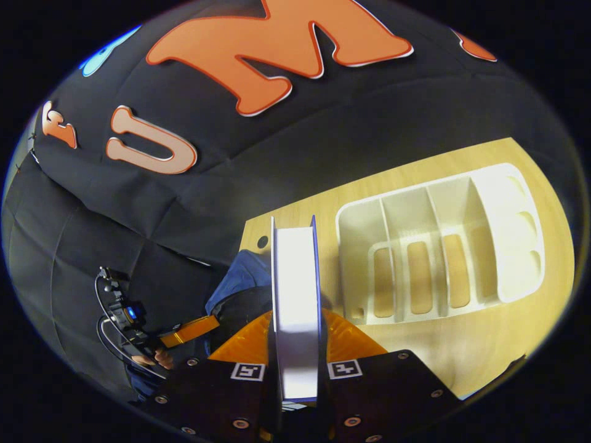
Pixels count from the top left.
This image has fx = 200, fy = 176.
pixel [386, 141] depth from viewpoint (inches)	15.5
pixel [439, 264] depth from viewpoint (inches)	13.3
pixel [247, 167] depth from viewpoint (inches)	19.6
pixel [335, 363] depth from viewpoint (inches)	2.4
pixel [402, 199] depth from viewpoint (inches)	11.7
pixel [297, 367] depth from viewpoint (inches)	3.5
